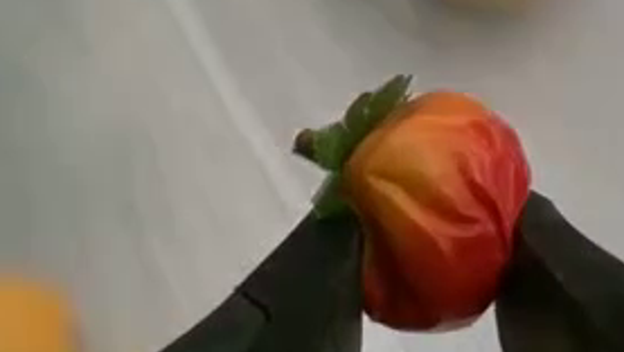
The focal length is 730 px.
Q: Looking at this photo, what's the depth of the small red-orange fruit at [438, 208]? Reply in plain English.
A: The camera is 9.1 centimeters from the small red-orange fruit at [438, 208].
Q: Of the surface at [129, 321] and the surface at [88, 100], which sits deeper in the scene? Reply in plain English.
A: The surface at [88, 100] is further.
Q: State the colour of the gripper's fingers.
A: The gripper's fingers are black.
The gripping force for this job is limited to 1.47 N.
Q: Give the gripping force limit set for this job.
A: 1.47 N
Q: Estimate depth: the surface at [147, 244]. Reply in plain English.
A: Its depth is about 24.8 centimeters.
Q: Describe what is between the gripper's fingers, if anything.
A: The gripper is holding a wrinkled red-orange fruit or vegetable with a green leafy top.
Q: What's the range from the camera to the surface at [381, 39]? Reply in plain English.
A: Around 29.0 centimeters.
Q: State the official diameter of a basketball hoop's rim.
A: A basketball hoop's rim is about 45.7 cm (18 inches) in diameter.
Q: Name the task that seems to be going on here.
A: Picking up a fruit or vegetable
